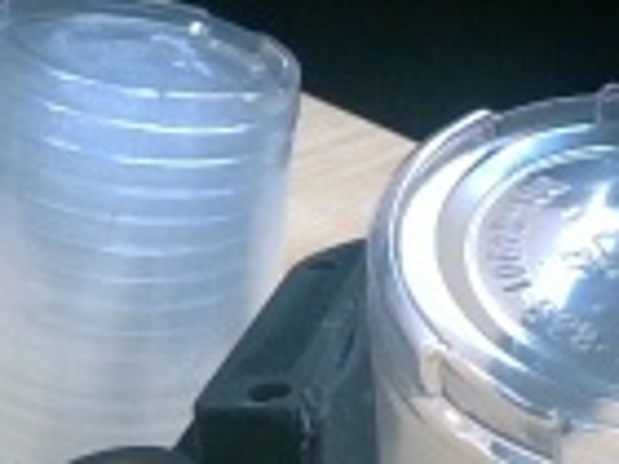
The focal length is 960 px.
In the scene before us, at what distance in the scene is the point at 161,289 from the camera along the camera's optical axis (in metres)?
0.16

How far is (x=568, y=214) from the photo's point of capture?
9.0 cm

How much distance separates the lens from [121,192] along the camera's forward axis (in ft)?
0.51

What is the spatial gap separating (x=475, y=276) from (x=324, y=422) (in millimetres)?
18

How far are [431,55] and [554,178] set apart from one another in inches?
43.17

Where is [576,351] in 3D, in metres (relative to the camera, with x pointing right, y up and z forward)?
(0.022, -0.010, 0.076)

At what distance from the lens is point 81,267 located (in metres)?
0.16

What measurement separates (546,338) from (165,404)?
106mm

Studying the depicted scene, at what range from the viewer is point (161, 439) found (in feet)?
0.57

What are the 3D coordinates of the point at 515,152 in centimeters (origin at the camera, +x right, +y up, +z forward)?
(2.1, 0.8, 9.9)

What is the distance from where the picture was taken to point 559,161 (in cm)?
9.7

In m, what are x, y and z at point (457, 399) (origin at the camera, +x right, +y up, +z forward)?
(0.012, -0.013, 0.076)

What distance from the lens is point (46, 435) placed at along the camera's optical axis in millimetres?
171

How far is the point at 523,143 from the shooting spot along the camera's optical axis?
0.329 ft

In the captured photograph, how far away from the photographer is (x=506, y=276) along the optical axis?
8.4 cm
